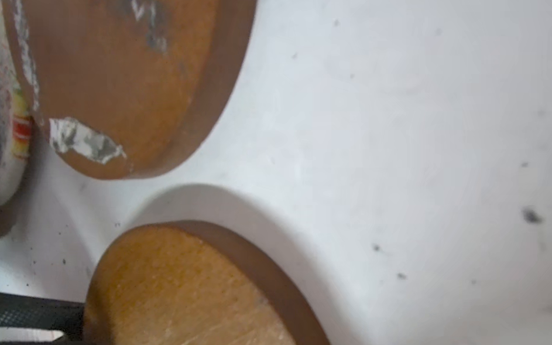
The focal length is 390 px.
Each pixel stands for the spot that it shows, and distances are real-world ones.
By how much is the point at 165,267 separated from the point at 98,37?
0.063m

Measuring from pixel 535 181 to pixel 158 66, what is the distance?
89 mm

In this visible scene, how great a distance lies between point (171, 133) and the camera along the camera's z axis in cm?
10.7

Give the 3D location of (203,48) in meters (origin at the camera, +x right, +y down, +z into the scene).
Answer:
(-0.016, -0.025, 0.098)

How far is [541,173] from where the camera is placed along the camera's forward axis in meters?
0.062

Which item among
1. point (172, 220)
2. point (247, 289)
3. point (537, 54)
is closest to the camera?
point (537, 54)

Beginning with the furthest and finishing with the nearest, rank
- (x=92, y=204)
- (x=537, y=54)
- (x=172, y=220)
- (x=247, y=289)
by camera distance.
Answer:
(x=92, y=204) > (x=172, y=220) > (x=247, y=289) > (x=537, y=54)

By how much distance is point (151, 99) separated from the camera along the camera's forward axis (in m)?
0.111

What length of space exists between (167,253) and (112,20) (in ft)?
0.196

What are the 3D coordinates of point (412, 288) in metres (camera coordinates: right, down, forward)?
(0.028, 0.022, 0.076)

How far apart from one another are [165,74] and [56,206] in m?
0.100

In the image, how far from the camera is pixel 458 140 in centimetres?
7.1

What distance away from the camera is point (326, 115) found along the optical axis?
3.54 inches

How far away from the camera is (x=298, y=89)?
0.311 feet

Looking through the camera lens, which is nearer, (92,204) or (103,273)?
(103,273)

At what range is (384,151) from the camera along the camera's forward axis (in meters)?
0.081

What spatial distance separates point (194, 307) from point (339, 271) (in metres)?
0.042

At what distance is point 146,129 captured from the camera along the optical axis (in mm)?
113

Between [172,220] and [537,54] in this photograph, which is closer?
[537,54]

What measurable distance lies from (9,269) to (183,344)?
153 millimetres

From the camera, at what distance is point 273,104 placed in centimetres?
9.9

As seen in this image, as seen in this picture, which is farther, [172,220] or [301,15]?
[172,220]

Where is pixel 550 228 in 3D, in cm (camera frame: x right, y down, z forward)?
(4.6, 0.9, 6.1)
